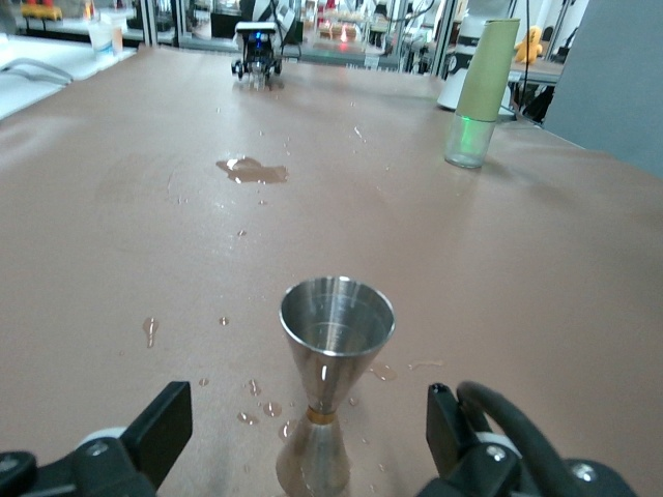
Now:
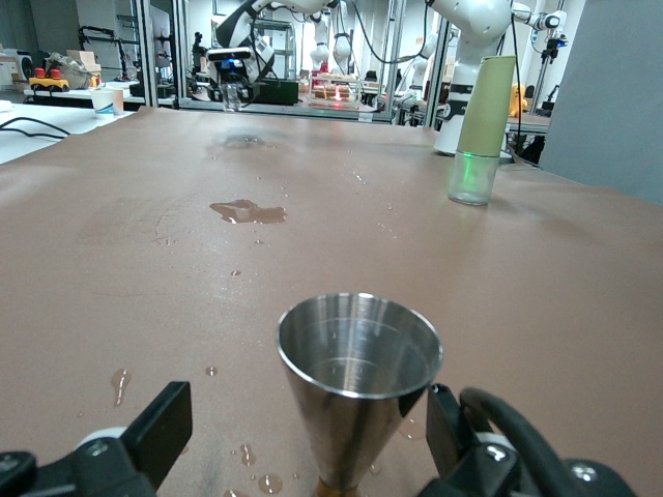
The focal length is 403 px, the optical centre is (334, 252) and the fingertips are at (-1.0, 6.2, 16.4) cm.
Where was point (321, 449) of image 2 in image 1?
[309, 386]
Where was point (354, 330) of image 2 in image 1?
[335, 303]
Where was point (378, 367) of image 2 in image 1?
[353, 330]
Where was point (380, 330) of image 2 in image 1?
[355, 304]
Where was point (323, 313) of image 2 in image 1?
[313, 291]
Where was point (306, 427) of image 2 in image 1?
[299, 370]
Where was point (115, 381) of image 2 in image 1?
[146, 327]
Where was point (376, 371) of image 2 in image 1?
[351, 333]
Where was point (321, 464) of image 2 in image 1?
[310, 396]
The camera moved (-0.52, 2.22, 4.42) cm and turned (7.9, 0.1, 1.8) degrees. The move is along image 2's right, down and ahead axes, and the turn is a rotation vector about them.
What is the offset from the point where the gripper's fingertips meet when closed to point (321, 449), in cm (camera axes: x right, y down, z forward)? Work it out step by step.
In image 1: (309, 386)
Lens distortion: small
With the camera's turn undone = (309, 386) rotated by (-7.9, -0.1, -1.8) degrees = (312, 452)
Shift in x = 312 − 321 = -9 px, too small to triangulate
Estimated depth ≈ 15.2 cm
Right of the camera = (x − centre x) × depth / focal length = (321 − 334) × 15.2 / 403 = -0.5 cm
Down from the camera = (y − centre y) × depth / focal length = (449 − 252) × 15.2 / 403 = 7.4 cm
Offset = (right, down, depth) − fingertips = (-0.5, 7.4, 15.2) − (-1.0, 6.2, 16.4) = (0.5, 1.2, -1.2) cm
Between the fingers? maybe
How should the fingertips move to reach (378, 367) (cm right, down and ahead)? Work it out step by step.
In image 1: (353, 330)
Lens distortion: small
With the camera's turn undone = (353, 330) rotated by (-7.9, -0.1, -1.8) degrees = (356, 389)
Shift in x = 356 − 378 = -22 px
Pixels from centre = 356 − 334 = 22 px
Depth = (focal length × move right − pixels from centre × move ahead) / shift = (403 × (-0.52) − 22 × 4.42) / (-22) = (-209.56 − 97.24) / (-22) = -306.8 / (-22) = 13.9 cm
Right of the camera = (x − centre x) × depth / focal length = (378 − 334) × 13.9 / 403 = 1.5 cm
Down from the camera = (y − centre y) × depth / focal length = (367 − 252) × 13.9 / 403 = 4.0 cm
Offset = (right, down, depth) − fingertips = (1.5, 4.0, 13.9) − (-1.0, 6.2, 16.4) = (2.5, -2.2, -2.5) cm
Between the fingers? no
